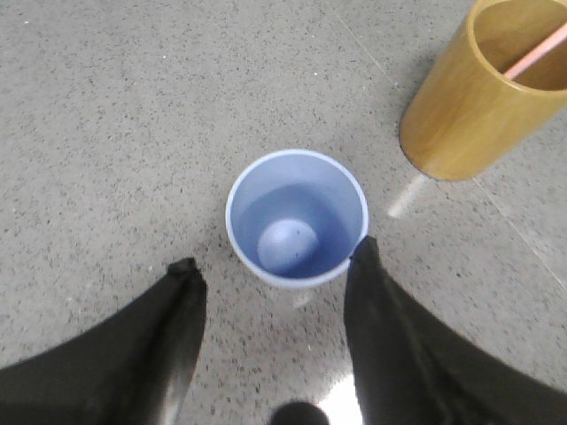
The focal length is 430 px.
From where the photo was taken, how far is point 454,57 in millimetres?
259

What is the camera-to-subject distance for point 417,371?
77mm

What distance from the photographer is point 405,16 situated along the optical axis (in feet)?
1.355

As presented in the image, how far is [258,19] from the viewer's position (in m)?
0.408

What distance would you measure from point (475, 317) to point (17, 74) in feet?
1.397

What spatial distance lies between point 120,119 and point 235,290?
176mm

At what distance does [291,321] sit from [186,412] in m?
0.093

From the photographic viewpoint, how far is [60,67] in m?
0.385

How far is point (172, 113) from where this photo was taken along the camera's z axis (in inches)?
14.71

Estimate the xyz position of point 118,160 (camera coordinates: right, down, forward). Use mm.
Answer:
(-136, -26, 358)

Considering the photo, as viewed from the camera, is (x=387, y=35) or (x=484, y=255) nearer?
(x=484, y=255)

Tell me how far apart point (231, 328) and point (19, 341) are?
15.1 centimetres

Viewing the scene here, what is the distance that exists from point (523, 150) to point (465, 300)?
140mm

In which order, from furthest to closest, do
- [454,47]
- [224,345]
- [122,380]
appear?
1. [224,345]
2. [454,47]
3. [122,380]

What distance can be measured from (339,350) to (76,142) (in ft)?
0.875

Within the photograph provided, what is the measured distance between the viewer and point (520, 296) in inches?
13.01

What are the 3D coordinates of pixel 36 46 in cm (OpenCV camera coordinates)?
(-22.1, -13.1, 39.1)

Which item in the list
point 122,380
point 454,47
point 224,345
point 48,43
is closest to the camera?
point 122,380

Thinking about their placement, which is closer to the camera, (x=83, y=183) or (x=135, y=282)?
(x=135, y=282)

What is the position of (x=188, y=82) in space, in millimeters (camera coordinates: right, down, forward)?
(-85, -97, 384)

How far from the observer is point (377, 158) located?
0.364m

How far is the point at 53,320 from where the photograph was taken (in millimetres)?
316

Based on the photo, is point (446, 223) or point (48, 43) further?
point (48, 43)
